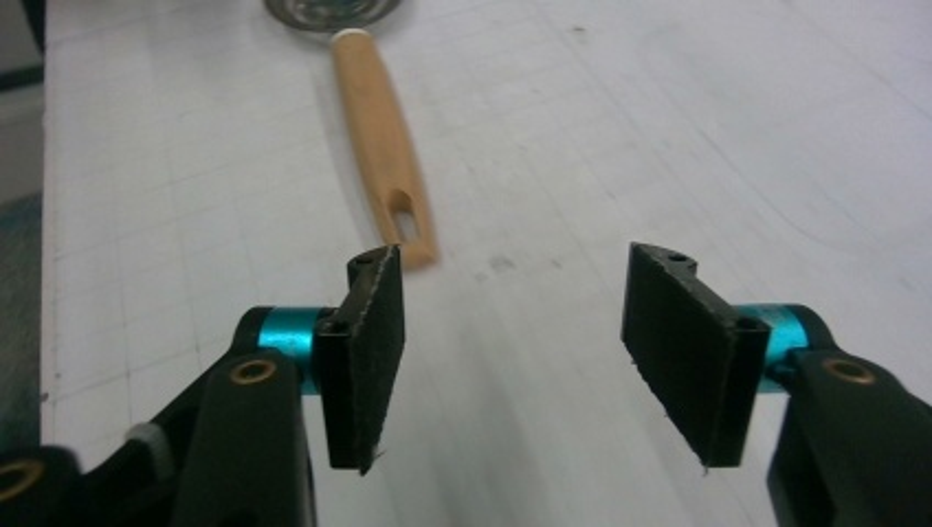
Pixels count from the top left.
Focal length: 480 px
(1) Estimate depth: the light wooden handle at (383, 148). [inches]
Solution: 7.4 in
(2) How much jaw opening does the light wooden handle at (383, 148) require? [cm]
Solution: 2.4 cm
